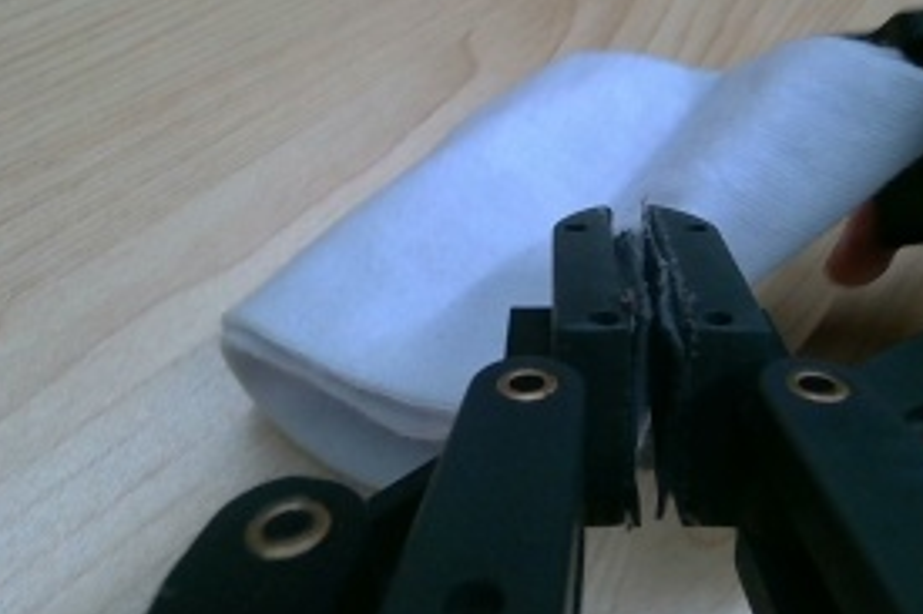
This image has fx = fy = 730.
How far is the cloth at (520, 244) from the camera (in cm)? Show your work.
Real span ≈ 12.4 cm
Opposite edges: (252, 392), (882, 47)
Span in the image = √((882 − 252)² + (392 − 47)²) = 718 px
Depth = focal length × real span ÷ span in the image = 730 × 12.4 ÷ 718 = 12.6 cm
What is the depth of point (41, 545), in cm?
11.9
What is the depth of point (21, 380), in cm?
13.2
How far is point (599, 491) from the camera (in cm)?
7.7
